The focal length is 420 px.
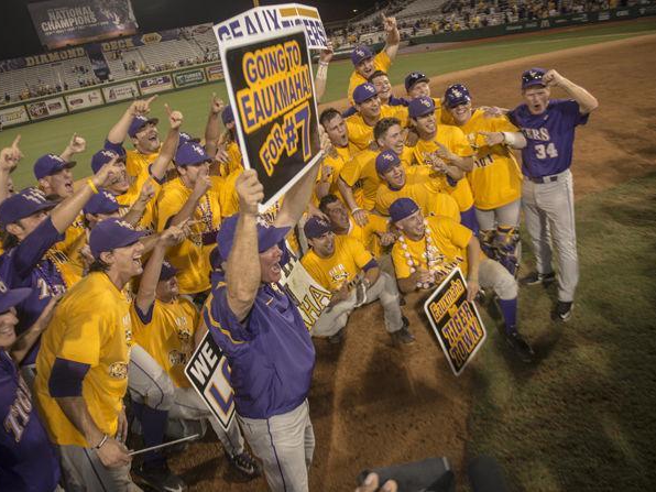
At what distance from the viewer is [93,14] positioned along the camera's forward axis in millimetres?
49383

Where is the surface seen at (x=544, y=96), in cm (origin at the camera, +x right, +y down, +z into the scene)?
(265, -184, 523)

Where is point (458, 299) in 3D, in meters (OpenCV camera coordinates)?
(1.33, 0.55, 4.34)

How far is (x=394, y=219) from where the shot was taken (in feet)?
16.5

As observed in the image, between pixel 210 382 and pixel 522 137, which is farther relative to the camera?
pixel 522 137

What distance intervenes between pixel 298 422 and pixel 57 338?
179 centimetres

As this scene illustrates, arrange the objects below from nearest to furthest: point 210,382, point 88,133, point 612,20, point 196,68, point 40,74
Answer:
point 210,382, point 88,133, point 612,20, point 196,68, point 40,74

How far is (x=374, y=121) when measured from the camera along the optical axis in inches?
274

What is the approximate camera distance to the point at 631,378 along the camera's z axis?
4328mm

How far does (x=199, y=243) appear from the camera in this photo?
5.54 metres

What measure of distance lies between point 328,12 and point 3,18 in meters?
38.7

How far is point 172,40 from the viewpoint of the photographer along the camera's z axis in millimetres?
52097

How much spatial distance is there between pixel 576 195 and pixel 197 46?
54.3 metres

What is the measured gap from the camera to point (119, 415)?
11.1 feet

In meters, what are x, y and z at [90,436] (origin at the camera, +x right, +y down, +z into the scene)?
(-1.64, 1.31, 2.87)

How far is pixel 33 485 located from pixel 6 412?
585 mm

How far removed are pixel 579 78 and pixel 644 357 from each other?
15456 mm

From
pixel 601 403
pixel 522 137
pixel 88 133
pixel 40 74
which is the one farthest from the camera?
pixel 40 74

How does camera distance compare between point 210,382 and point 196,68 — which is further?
point 196,68

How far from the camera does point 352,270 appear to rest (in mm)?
5438

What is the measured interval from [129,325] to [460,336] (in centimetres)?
314

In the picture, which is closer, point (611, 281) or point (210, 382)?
point (210, 382)

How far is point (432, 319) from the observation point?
3912 millimetres
